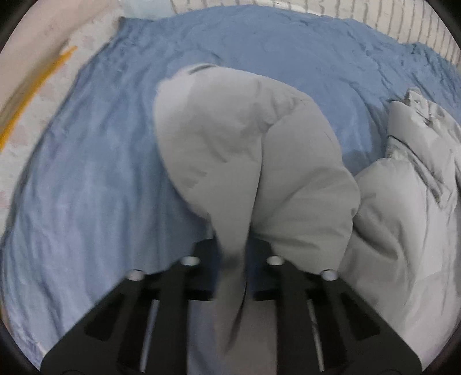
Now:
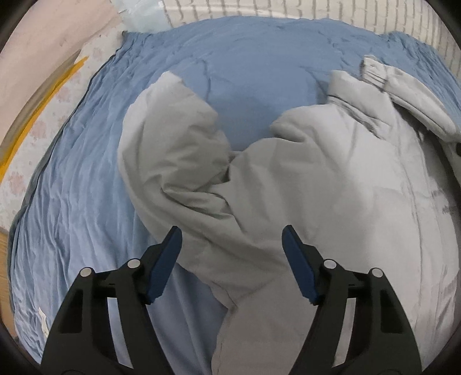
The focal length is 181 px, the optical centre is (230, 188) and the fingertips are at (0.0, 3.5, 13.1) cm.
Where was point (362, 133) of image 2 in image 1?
[431, 209]
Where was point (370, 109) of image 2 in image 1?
[438, 170]
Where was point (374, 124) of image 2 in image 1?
[438, 191]
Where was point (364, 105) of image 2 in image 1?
[434, 163]
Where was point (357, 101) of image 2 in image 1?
[427, 157]
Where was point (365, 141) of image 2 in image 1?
[433, 220]
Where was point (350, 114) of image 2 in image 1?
[419, 174]
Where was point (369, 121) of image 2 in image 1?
[435, 185]
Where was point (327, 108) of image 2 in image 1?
[407, 175]
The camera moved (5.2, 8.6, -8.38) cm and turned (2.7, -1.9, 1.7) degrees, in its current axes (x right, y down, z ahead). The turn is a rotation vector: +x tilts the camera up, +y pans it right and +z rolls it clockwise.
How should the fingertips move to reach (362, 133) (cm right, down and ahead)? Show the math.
Same point in image 1: (431, 209)
Lens distortion: too large to triangulate
Estimated depth ≈ 16.5 cm
Right of the camera ≈ 15.6 cm
Down from the camera ≈ -6.5 cm
From the fingertips = (right, down, depth) − fingertips = (15.6, -6.5, 16.5) − (0.0, 3.5, 13.1) = (15.6, -10.0, 3.4) cm
Between the fingers? no
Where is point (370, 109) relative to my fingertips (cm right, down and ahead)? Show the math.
Same point in image 1: (438, 170)
Lens distortion: too large to triangulate
Estimated depth ≈ 17.7 cm
Right of the camera ≈ 19.7 cm
Down from the camera ≈ -11.0 cm
From the fingertips = (right, down, depth) − fingertips = (19.7, -11.0, 17.7) − (0.0, 3.5, 13.1) = (19.7, -14.5, 4.6) cm
Between the fingers? no
